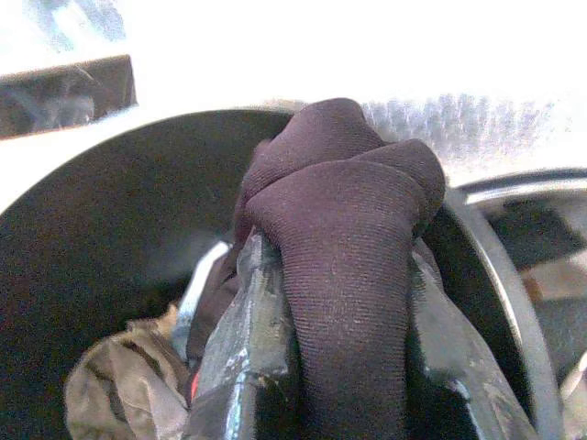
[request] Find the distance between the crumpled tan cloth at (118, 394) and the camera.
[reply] 26.8 cm
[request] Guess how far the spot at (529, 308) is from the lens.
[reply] 14.1 cm
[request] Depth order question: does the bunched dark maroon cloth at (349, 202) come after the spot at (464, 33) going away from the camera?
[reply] no
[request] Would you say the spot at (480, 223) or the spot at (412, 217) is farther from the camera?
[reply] the spot at (480, 223)
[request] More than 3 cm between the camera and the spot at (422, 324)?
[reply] yes
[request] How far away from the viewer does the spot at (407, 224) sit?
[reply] 6.9 cm
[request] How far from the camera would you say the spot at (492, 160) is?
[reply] 21.9 cm
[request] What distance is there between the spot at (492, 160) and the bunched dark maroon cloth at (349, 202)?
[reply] 18.9 cm
